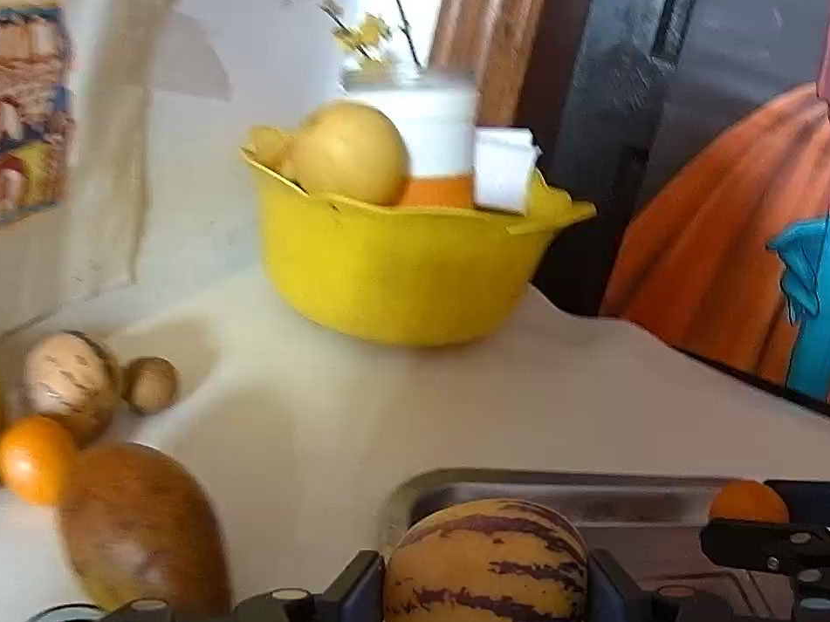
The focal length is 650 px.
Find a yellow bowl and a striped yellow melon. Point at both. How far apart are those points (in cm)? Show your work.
Yellow bowl: at (415, 277), depth: about 32.9 cm
Striped yellow melon: at (483, 581), depth: about 12.2 cm
Offset in the image plane: about 10.6 cm
Depth offset = 32.9 - 12.2 = 20.7 cm
Straight-line distance = sqrt(offset in the image plane^2 + depth offset^2) = sqrt(10.6^2 + 20.7^2) = 23.3 cm
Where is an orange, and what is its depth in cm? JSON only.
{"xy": [37, 455], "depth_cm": 19.7}
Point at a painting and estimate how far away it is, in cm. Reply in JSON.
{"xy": [3, 89], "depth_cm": 18.7}
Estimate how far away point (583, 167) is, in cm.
66.2
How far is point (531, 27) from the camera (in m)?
0.418
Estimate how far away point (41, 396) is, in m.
0.212
